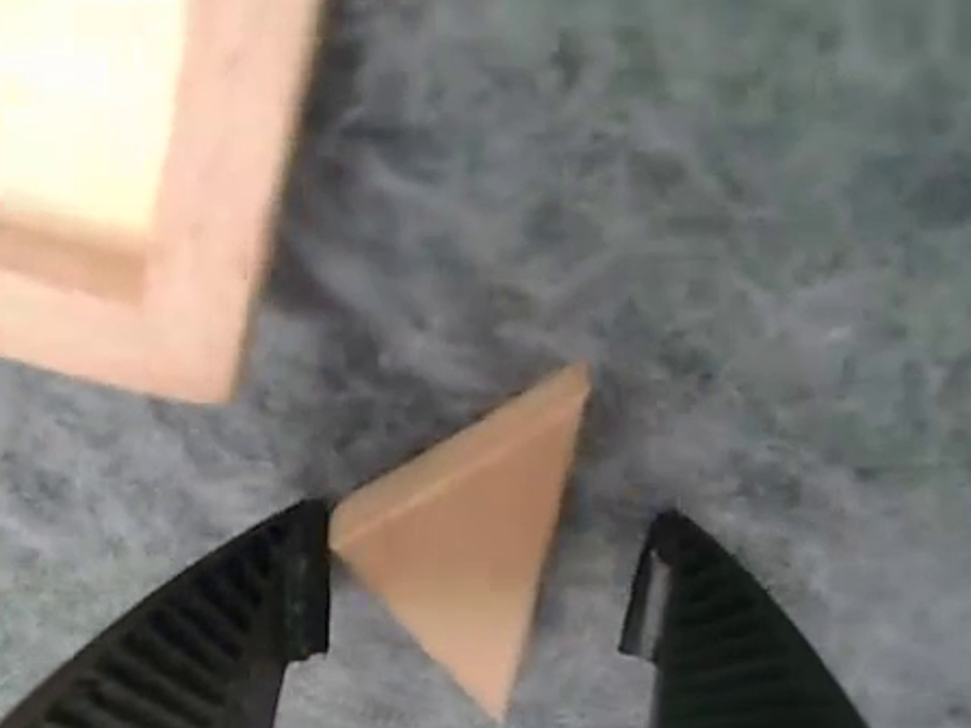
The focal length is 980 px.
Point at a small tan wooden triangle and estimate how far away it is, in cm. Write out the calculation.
Location: (445, 536)
Edge pixels: (352, 494), (549, 544)
Span in the image = √((549 − 352)² + (544 − 494)²) = 203 px
Real span ≈ 2.4 cm
Depth = focal length × real span ÷ span in the image = 980 × 2.4 ÷ 203 = 11.6 cm
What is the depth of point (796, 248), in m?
0.101
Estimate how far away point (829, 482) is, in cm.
11.5
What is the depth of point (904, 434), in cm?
11.2
